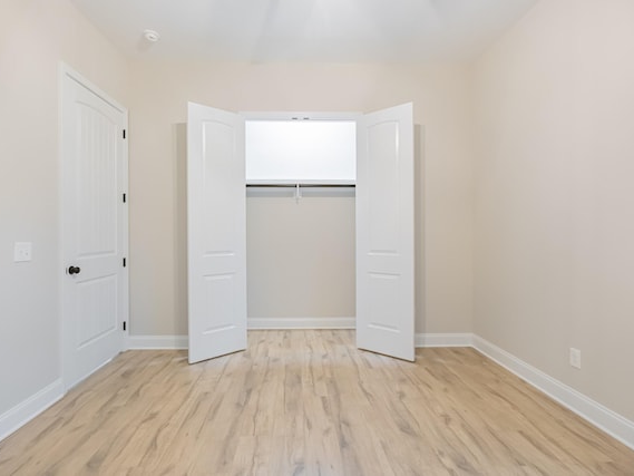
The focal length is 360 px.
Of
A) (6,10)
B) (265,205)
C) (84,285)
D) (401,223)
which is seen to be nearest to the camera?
(6,10)

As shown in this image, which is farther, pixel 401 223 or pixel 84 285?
pixel 401 223

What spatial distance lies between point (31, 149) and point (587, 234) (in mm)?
3563

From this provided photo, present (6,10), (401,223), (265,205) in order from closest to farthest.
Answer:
(6,10), (401,223), (265,205)

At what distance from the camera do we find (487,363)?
10.7 ft

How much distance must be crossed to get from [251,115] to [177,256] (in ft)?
5.38

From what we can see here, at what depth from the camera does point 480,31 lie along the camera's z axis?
321 cm

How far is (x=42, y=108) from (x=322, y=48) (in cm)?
238

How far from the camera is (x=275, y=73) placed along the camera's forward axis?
370 centimetres

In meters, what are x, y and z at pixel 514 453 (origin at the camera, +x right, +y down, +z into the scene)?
(1.03, 1.12, 1.91)

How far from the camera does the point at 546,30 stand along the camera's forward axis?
2692mm

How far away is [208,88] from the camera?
367 cm

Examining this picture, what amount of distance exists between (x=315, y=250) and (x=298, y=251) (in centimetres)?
22

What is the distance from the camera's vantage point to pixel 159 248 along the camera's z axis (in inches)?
142

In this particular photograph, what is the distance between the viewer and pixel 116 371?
2980 millimetres

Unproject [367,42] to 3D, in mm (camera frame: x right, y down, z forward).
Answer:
(462, -1814, 3359)

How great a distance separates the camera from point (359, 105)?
378 centimetres

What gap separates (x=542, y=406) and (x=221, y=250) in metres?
2.78

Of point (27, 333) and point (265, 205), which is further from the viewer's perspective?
point (265, 205)

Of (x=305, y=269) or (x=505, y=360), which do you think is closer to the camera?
(x=505, y=360)

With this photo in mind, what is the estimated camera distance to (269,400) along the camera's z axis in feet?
8.15

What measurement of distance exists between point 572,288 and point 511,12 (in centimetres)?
218

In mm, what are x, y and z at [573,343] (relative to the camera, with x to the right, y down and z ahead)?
(1695, 701, 2445)
